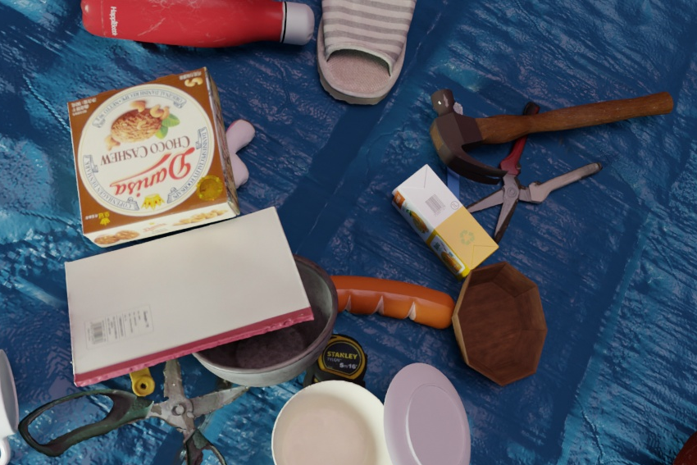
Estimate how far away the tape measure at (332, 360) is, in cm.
74.7
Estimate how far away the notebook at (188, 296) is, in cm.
69.2
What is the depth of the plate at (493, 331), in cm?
79.0
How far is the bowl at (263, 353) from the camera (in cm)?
70.7
